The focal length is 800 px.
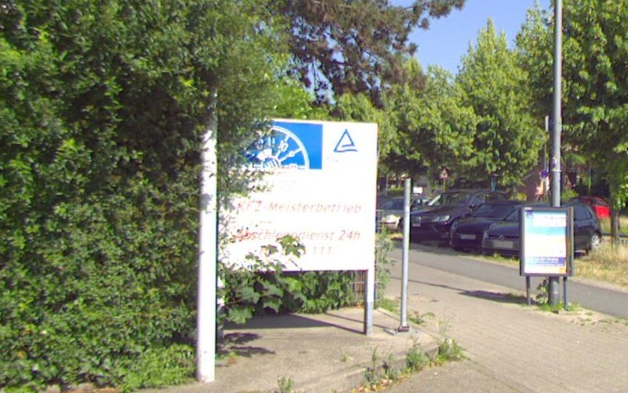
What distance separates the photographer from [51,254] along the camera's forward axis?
5.48 metres

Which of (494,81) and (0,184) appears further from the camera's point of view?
(494,81)

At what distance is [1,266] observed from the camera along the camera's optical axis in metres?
5.48

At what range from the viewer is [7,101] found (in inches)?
201

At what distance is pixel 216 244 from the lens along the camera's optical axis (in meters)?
5.75

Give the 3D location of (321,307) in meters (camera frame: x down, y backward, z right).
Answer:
(1.14, -8.65, 0.10)

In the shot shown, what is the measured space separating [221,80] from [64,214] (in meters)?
1.29

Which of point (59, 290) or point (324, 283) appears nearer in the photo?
point (59, 290)

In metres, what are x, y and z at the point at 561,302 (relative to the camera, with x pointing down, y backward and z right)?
(1.39, -10.52, 3.36)

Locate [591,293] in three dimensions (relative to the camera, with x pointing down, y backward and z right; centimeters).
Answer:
(151, -1246, 448)

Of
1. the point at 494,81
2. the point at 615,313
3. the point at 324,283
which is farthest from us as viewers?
the point at 494,81

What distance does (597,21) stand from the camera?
659 inches

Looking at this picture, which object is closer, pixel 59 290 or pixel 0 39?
pixel 0 39

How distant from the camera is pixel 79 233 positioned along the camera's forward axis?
5.43 metres

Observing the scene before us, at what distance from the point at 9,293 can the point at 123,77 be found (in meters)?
1.52

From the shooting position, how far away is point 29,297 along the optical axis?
5.39 m

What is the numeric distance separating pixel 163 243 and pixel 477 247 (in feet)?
55.2

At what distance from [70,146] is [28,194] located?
1.32 ft

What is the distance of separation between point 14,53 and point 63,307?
1.68 meters

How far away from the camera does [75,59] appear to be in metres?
5.03

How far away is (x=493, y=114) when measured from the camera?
39.5m

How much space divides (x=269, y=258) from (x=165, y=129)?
6.04ft

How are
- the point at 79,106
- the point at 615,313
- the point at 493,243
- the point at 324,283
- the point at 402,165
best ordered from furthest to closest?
the point at 402,165
the point at 493,243
the point at 615,313
the point at 324,283
the point at 79,106
